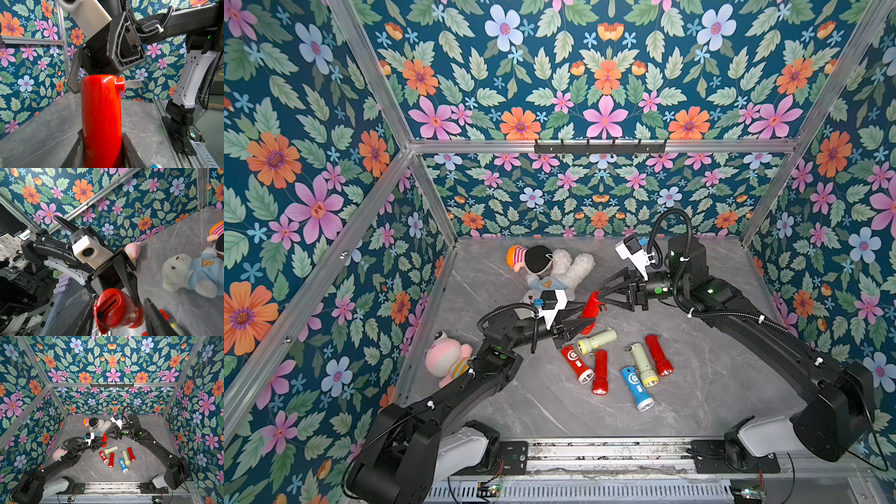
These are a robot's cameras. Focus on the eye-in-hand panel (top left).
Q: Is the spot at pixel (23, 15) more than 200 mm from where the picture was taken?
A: yes
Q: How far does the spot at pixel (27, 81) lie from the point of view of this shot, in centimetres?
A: 50
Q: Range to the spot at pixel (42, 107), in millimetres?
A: 611
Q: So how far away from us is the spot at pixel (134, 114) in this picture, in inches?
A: 24
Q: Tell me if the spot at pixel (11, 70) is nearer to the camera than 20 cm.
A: no
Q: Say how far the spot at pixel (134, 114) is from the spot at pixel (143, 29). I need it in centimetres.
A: 49
